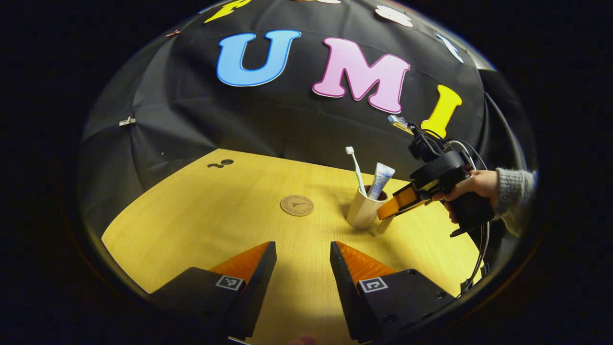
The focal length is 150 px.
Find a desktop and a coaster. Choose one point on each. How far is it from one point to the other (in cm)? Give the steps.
Desktop: pixel (192, 215), depth ≈ 27.9 cm
Coaster: pixel (297, 205), depth ≈ 40.4 cm
Difference across the image ≈ 24.8 cm
Depth difference = 40.4 - 27.9 = 12.5 cm
Straight-line distance = √(difference across the image² + depth difference²) = √(24.8² + 12.5²) = 27.8 cm
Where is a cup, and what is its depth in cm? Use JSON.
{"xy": [361, 211], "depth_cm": 33.0}
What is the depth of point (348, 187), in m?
0.539
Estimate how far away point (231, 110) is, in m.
0.522
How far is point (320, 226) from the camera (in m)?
0.342
